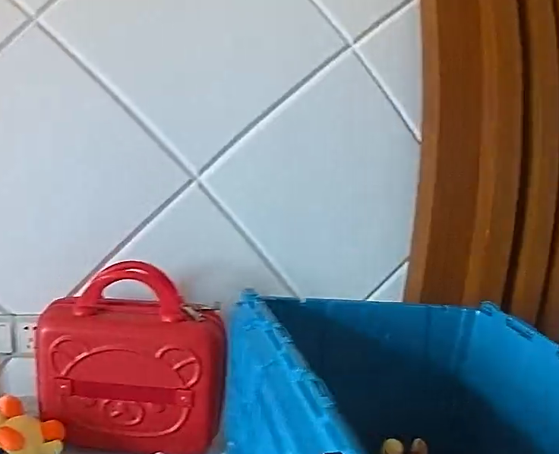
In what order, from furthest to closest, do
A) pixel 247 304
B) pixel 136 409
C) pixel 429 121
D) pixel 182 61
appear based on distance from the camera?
pixel 429 121 → pixel 182 61 → pixel 136 409 → pixel 247 304

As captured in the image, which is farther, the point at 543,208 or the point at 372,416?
the point at 543,208

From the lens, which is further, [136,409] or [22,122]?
[22,122]

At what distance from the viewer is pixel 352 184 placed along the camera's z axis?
3.060ft

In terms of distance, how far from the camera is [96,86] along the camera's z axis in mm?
751

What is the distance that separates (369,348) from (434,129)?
46.0 cm

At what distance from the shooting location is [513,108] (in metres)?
0.860

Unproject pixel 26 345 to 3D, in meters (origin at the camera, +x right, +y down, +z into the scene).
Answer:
(-0.462, 0.209, 0.749)

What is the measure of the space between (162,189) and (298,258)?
29.1 cm

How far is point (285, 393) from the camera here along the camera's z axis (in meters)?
0.358

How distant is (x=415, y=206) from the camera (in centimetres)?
98.8

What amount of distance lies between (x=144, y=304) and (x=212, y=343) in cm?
12.8

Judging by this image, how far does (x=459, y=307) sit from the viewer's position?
68.4 cm

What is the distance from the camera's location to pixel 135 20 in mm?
759

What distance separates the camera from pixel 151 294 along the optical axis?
31.07 inches

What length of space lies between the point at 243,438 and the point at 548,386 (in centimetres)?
40.2

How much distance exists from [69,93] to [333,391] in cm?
64.8

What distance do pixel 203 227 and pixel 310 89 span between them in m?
0.338

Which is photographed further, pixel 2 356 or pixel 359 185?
pixel 359 185

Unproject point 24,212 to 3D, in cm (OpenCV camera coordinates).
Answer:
(-43.8, -4.1, 73.2)

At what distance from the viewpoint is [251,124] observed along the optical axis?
851 mm

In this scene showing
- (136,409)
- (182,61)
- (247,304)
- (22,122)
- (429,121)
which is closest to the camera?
(247,304)

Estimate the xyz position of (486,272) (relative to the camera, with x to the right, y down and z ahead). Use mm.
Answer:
(427, 68, 889)
